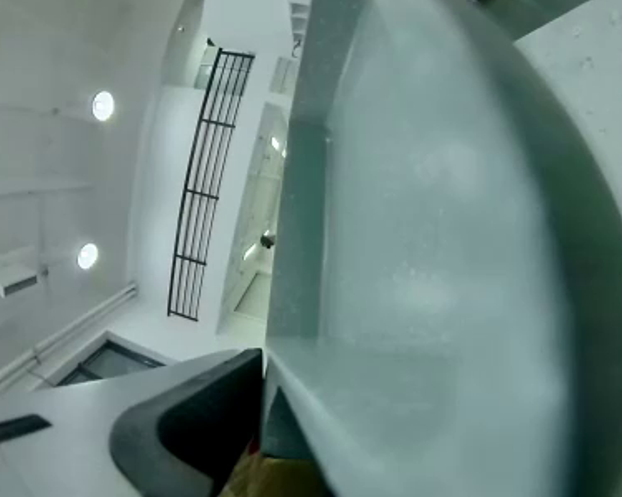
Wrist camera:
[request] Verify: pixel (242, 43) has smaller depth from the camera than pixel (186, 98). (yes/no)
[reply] Yes
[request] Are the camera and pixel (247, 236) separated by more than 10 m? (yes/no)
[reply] No
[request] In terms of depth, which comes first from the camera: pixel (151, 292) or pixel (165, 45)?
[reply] Pixel (165, 45)
